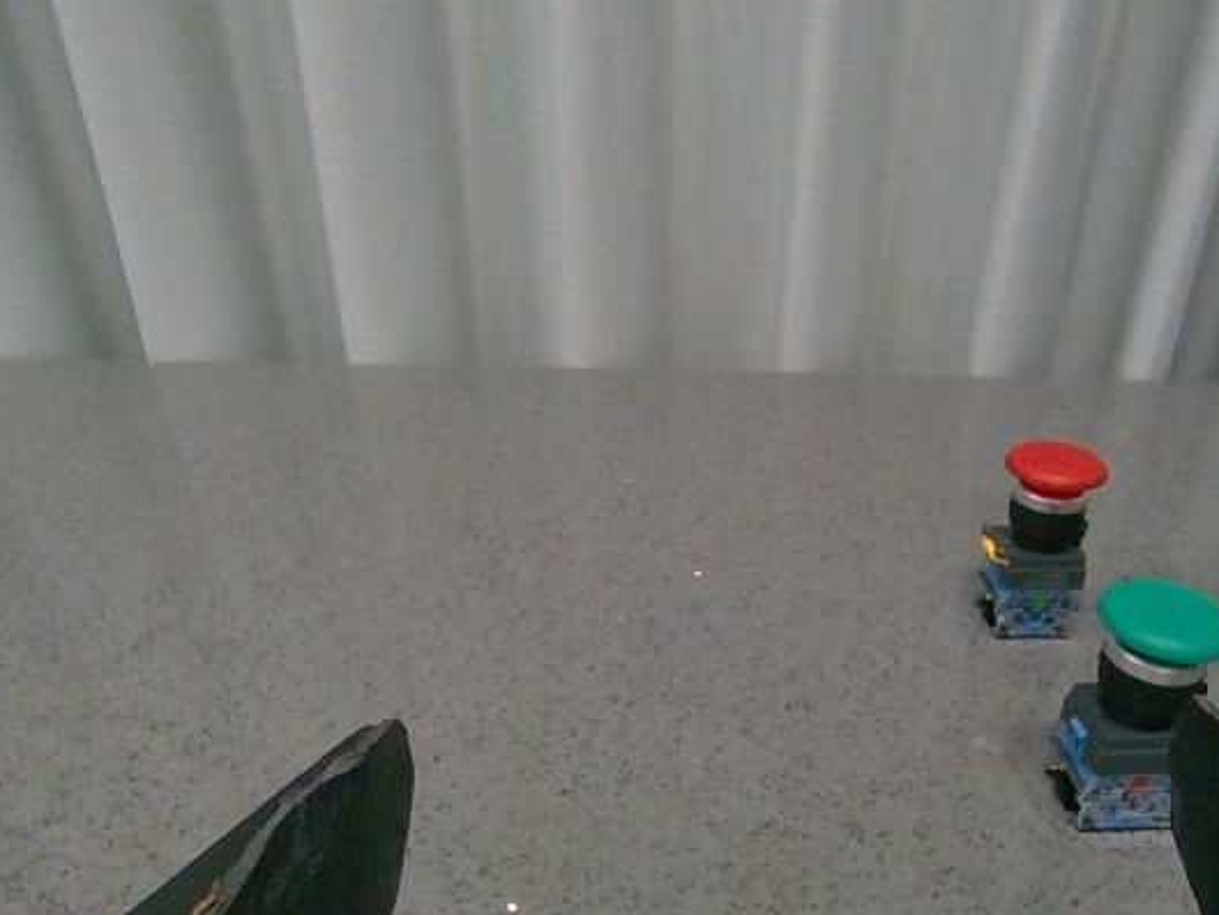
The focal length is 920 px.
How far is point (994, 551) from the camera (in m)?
0.378
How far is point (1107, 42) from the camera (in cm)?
58.2
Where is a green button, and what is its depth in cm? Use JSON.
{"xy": [1164, 621], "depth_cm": 26.9}
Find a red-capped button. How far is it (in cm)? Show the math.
Position in the image: (1056, 471)
Edge pixels: (1010, 470), (1107, 470)
Apparent size = 1107 − 1010 = 97 px
True size ≈ 3.6 cm
Depth = focal length × true size / apparent size = 920 × 3.6 / 97 = 34.1 cm
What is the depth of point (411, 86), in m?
0.598
